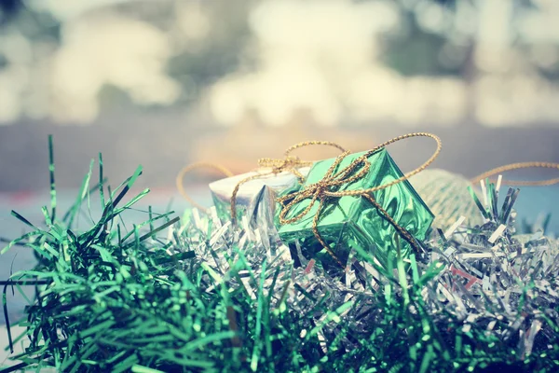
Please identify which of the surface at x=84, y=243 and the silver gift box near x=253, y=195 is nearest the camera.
surface at x=84, y=243

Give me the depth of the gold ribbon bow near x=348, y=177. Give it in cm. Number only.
16

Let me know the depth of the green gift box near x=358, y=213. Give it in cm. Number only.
15

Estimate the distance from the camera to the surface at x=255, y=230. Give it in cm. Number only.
17

